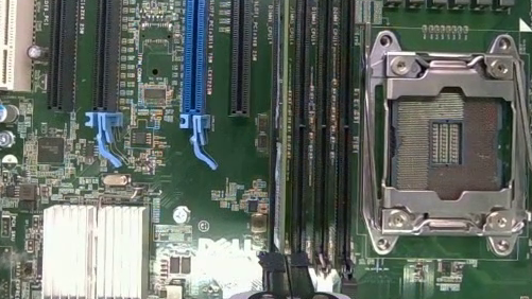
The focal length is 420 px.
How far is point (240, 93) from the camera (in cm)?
19.5
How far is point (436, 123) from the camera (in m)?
0.195
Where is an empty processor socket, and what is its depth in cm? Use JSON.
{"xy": [446, 139], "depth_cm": 19.5}
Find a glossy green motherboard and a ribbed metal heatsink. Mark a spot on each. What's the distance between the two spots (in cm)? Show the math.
Glossy green motherboard: at (159, 171), depth ≈ 19.6 cm
Ribbed metal heatsink: at (96, 253), depth ≈ 18.6 cm
Gap across the image ≈ 4.5 cm
Depth gap = 19.6 − 18.6 = 1.0 cm
Total distance = √(gap across the image² + depth gap²) = √(4.5² + 1.0²) = 4.6 cm
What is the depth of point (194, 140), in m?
0.183
